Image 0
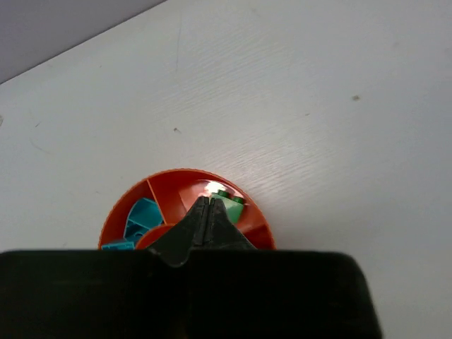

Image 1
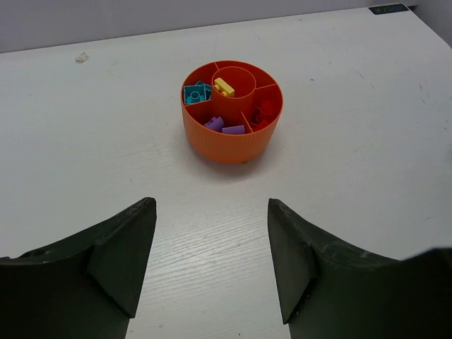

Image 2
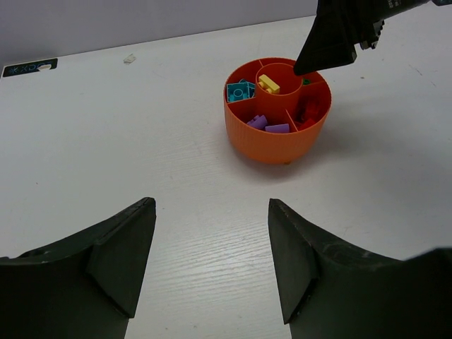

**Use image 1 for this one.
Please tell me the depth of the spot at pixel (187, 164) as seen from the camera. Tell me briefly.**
45.1 cm from the camera.

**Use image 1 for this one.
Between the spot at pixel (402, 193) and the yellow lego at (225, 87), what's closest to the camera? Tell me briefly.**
Pretty sure it's the yellow lego at (225, 87).

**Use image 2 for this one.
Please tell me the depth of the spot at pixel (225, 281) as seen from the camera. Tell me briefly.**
Estimated at 35.4 cm.

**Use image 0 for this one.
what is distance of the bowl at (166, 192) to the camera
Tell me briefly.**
23.6 cm from the camera.

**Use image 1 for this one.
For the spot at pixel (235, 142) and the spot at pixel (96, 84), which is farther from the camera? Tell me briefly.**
the spot at pixel (96, 84)

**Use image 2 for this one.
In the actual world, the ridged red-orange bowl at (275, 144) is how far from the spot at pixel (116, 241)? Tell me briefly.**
The distance is about 30.2 cm.

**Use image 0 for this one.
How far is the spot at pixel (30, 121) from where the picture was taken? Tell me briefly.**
Approximately 37.2 cm.

